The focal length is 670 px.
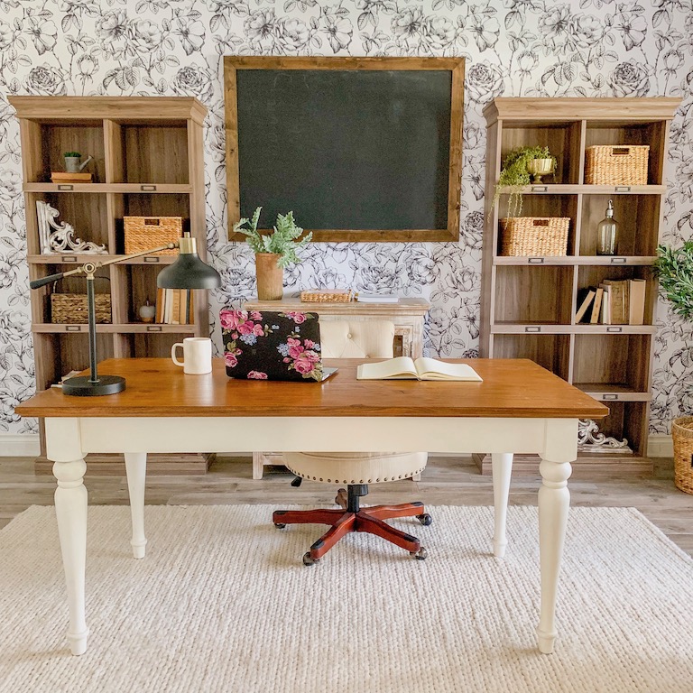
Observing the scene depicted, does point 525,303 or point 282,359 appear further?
point 525,303

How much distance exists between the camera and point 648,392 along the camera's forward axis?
3.62m

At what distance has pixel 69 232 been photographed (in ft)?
11.7

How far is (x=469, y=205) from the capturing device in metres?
3.78

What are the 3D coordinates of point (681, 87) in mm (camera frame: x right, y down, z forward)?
(1841, -1425, 3658)

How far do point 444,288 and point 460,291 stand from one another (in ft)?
0.31

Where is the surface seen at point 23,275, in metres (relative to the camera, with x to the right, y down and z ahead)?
(-1.85, -0.40, 3.80)

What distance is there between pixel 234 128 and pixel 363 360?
72.7 inches

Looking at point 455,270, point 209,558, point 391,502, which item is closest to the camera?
point 209,558

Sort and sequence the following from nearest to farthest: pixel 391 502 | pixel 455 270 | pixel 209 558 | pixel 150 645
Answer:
1. pixel 150 645
2. pixel 209 558
3. pixel 391 502
4. pixel 455 270

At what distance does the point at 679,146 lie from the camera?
371cm

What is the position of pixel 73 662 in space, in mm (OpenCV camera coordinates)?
(-801, 928, 1953)

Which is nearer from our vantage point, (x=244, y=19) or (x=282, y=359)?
(x=282, y=359)

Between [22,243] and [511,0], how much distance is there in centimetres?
302

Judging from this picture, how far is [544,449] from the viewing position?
1.89 m

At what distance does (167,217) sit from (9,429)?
1.64 m

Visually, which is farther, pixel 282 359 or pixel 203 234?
pixel 203 234

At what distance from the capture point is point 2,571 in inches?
98.3

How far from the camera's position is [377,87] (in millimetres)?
3660

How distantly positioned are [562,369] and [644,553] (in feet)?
4.12

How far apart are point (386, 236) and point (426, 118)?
682 mm

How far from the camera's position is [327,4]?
359cm

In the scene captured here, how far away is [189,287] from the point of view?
192cm
